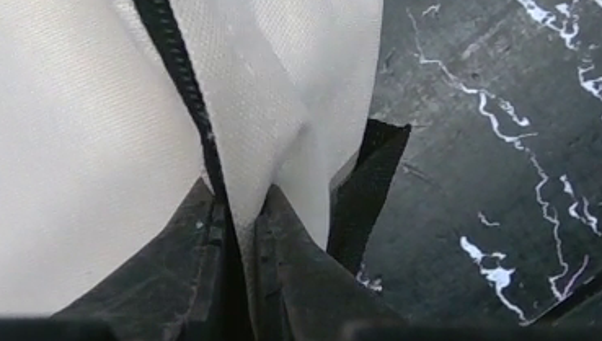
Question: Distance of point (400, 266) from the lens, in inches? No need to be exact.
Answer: 11 inches from the camera.

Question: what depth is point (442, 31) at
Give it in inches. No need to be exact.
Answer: Estimated at 10 inches.

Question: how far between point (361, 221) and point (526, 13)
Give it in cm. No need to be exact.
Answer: Approximately 10 centimeters.

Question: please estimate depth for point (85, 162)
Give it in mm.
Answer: Point (85, 162) sits about 200 millimeters away.

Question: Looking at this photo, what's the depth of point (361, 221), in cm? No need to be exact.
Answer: 26 centimeters or so.

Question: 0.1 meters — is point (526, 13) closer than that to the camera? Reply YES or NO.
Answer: NO

